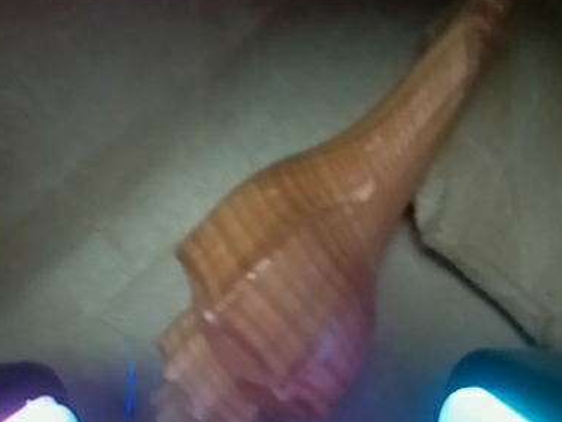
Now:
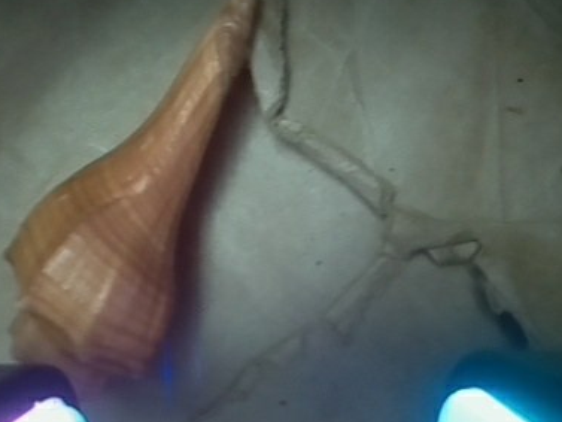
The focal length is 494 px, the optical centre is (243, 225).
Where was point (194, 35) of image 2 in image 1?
[331, 122]
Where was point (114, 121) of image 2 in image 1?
hidden
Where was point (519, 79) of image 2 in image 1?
out of view
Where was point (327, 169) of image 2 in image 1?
[477, 287]
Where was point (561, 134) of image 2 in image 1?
out of view
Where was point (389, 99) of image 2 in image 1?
[548, 215]
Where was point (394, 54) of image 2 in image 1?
[553, 166]
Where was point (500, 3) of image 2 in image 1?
out of view
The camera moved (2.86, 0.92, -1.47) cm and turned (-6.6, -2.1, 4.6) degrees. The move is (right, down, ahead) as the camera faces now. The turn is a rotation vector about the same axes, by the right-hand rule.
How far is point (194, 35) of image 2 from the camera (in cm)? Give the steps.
In image 1: (331, 122)
Lens distortion: small
Without the rotation = (331, 122) rotated by (6.6, 2.1, -4.6) degrees = (342, 52)
Parallax in x = 342 - 194 = 148 px
Pixels from centre = 342 - 243 = 99 px
Depth = (focal length * move right - pixels from centre * move ahead) / parallax = (494 * 2.86 - 99 * (-1.47)) / 148 = (1412.84 - (-145.53)) / 148 = 1558.37 / 148 = 10.5 cm
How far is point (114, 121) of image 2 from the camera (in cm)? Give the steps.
In image 1: hidden, so can't triangulate
Depth: about 10.6 cm
